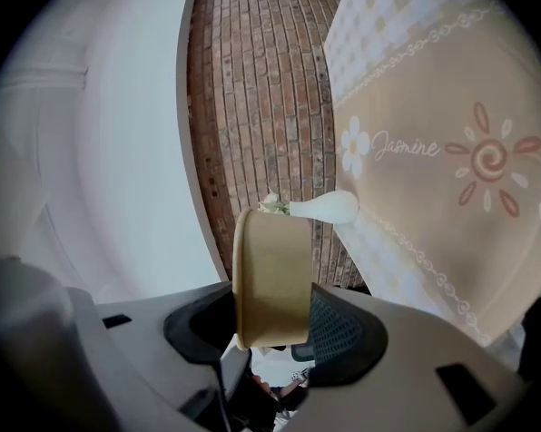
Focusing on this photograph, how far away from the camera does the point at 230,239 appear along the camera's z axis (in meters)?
0.892

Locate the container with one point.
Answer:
(272,275)

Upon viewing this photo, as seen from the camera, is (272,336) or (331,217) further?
(331,217)

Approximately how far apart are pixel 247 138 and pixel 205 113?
286mm

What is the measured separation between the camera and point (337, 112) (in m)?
0.402

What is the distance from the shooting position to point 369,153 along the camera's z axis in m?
0.272

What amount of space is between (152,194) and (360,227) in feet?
3.370

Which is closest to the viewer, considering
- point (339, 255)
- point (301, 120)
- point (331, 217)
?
point (331, 217)

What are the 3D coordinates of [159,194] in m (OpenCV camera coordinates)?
(-0.642, -0.122, 0.668)

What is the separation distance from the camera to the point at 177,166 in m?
0.596

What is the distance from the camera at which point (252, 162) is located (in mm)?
689

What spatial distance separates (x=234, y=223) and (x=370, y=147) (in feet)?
2.529

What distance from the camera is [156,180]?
2.085ft

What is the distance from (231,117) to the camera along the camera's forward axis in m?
0.610

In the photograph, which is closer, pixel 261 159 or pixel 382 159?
pixel 382 159

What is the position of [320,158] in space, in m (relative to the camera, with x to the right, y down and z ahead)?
(0.255, -0.294, 0.642)

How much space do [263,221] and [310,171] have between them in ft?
2.134

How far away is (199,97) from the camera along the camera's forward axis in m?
0.573
